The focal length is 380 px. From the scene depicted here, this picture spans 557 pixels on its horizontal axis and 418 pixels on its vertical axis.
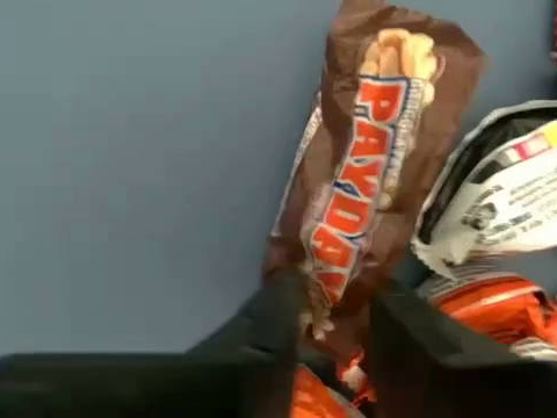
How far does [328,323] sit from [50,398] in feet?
0.22

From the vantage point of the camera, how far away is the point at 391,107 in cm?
7.8

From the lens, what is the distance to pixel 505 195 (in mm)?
95

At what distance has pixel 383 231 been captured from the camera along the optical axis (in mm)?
85

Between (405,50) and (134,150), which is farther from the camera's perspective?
(134,150)

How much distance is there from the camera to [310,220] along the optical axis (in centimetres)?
8.9

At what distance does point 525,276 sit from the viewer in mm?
134

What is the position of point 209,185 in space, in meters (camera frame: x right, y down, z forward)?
(-0.020, -0.007, 0.111)

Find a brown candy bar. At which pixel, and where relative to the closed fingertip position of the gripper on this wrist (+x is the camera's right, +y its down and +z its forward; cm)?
(369, 163), offset (0.4, -2.9, -2.7)

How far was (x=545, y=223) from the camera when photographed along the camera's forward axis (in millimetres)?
96

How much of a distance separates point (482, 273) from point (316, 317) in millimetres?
59

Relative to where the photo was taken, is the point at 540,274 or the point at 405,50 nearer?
the point at 405,50

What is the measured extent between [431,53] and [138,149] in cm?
7.8

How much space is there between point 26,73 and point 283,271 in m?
0.08

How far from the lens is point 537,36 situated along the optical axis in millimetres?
121

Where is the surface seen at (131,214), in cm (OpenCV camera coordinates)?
(-4.2, 0.1, 10.9)

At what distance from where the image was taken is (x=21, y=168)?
0.10 metres
